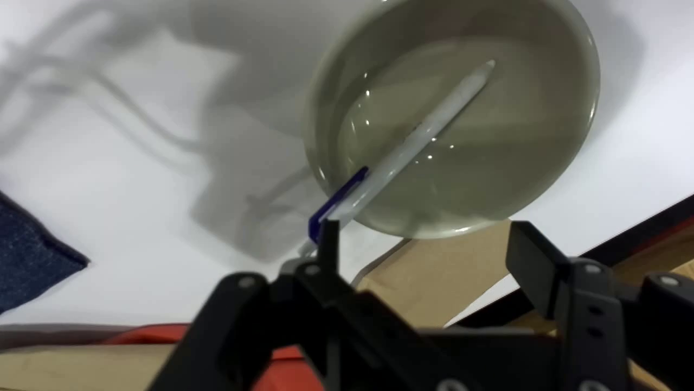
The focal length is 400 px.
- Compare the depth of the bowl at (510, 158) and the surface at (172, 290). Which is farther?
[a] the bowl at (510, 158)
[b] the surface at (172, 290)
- b
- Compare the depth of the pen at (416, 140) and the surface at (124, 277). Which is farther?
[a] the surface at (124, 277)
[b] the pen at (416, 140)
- a
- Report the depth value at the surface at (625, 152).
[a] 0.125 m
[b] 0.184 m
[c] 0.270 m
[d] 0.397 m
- c
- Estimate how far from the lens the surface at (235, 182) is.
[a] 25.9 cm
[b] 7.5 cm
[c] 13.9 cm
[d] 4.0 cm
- a
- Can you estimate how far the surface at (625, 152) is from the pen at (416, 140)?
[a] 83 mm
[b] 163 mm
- b
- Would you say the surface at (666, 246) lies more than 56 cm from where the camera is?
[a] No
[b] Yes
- a
